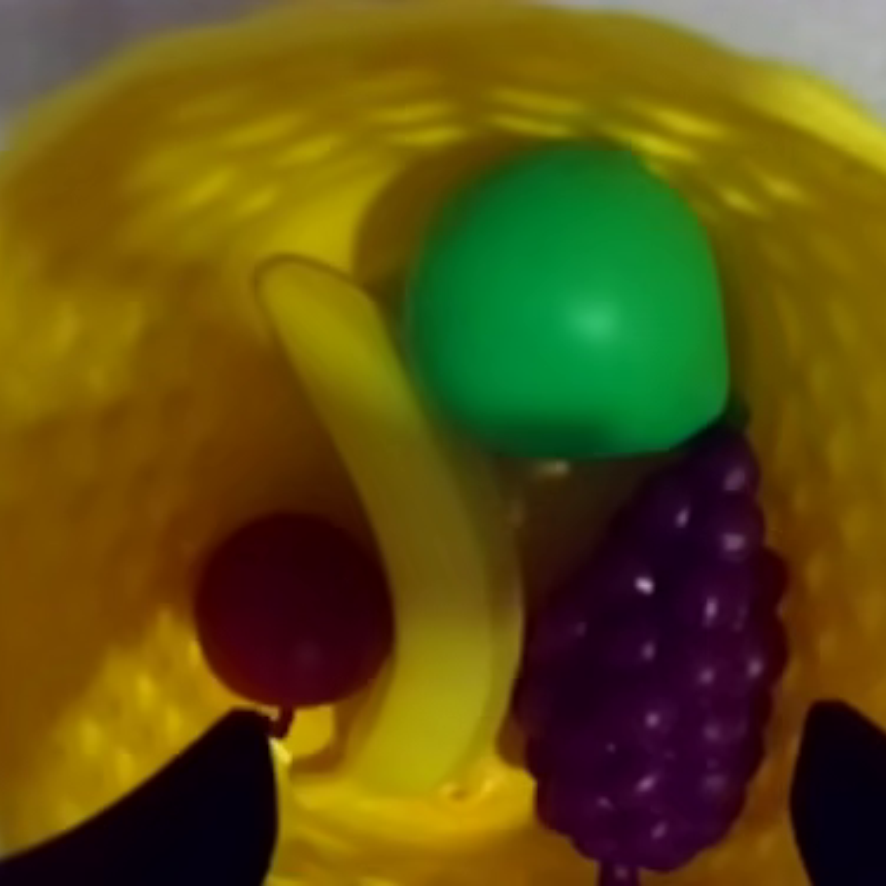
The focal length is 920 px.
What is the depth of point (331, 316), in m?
0.201
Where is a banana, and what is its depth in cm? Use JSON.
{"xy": [408, 543], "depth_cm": 20.9}
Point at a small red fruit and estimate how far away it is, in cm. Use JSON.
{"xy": [286, 611], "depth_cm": 20.7}
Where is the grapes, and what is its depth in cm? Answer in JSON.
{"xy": [658, 627], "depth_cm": 20.6}
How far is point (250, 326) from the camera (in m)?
0.203
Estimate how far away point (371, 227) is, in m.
0.209
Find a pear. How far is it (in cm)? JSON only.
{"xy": [564, 302], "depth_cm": 17.3}
